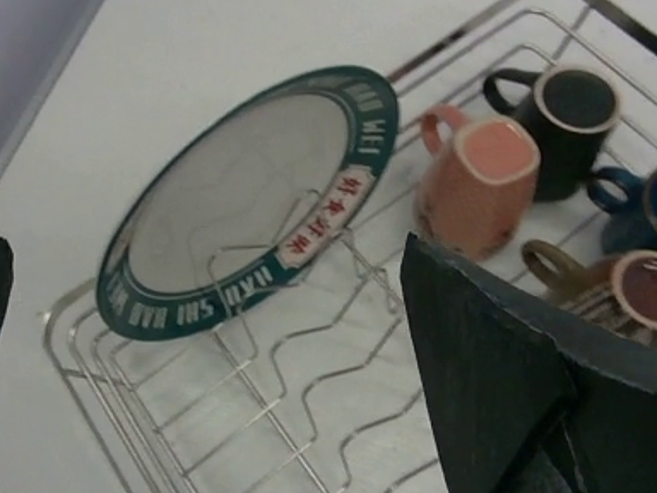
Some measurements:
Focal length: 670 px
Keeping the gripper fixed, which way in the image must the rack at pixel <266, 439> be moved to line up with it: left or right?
left

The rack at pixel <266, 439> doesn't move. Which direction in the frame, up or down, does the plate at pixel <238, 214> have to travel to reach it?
down

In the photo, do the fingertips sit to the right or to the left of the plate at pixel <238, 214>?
left

